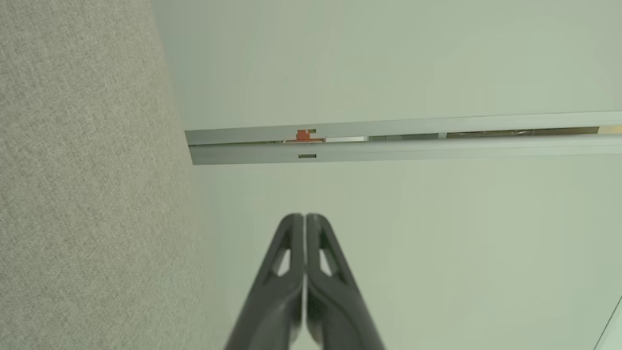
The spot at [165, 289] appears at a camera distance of 324 mm.
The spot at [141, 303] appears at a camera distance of 281 mm.
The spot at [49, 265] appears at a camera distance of 191 mm.
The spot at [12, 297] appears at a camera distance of 166 mm.
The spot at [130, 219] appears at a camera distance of 272 mm.
